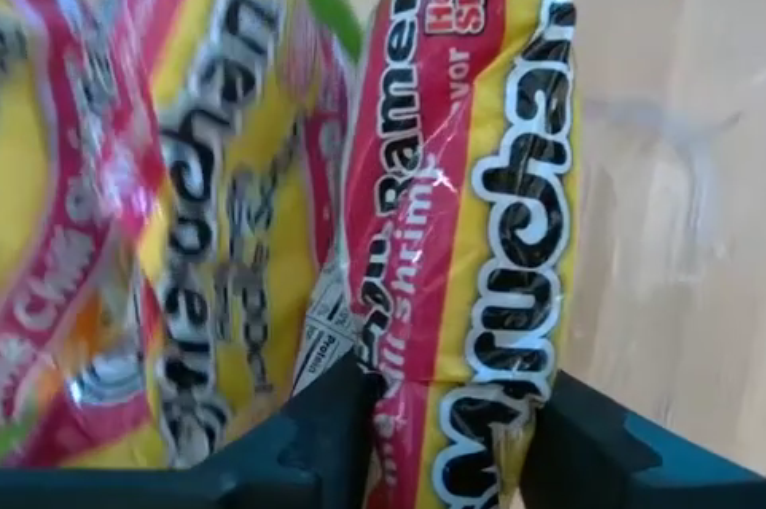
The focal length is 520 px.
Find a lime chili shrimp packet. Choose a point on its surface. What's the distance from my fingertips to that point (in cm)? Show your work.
Where the fingertips would meet: at (434, 364), depth ≈ 11.0 cm
Lime chili shrimp packet: at (462, 172), depth ≈ 8.1 cm
Forward = object depth − fingertip depth = 8.1 − 11.0 = -2.9 cm
Right of the fingertips ≈ 0.2 cm
Down from the fingertips ≈ -3.5 cm
Distance = √(forward² + right² + down²) = √((-2.9)² + 0.2² + (-3.5)²) = 4.5 cm
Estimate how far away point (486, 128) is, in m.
0.081
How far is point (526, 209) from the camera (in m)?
0.079
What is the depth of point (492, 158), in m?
0.080
